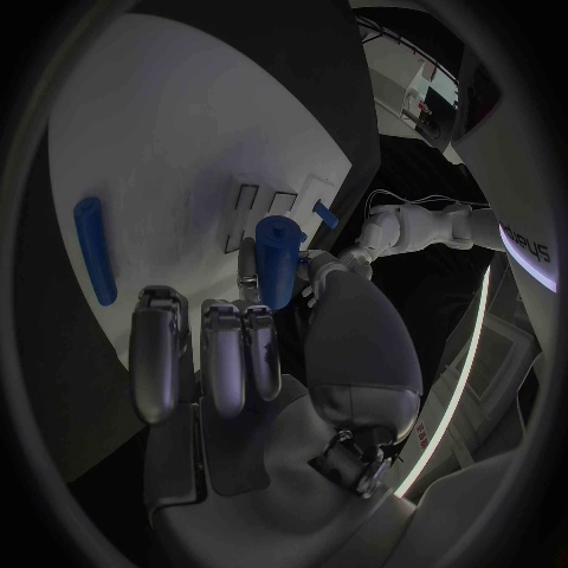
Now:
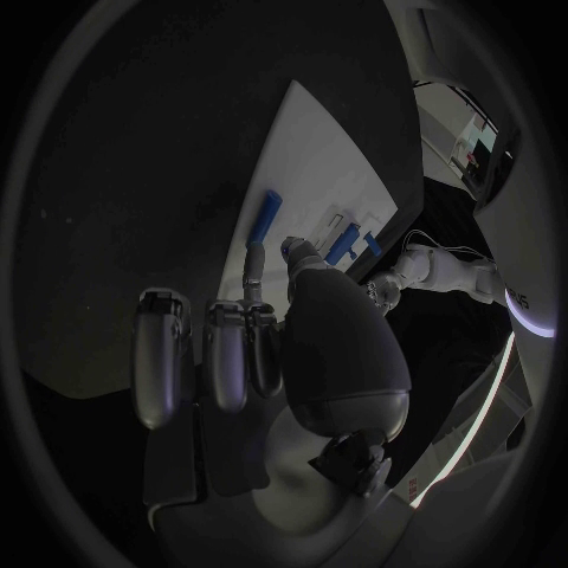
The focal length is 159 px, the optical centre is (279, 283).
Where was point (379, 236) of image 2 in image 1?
[334, 205]
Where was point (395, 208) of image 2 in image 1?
[349, 168]
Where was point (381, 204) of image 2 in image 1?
[331, 163]
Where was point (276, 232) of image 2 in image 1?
[147, 252]
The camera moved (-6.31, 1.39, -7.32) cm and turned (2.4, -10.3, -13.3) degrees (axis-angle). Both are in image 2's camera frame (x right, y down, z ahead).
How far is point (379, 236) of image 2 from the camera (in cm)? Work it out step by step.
Match in image 1: (334, 205)
Lens distortion: too large to triangulate
Depth ≈ 39.5 cm
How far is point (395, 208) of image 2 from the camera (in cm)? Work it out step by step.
Match in image 1: (349, 168)
Lens distortion: too large to triangulate
Depth ≈ 31.7 cm
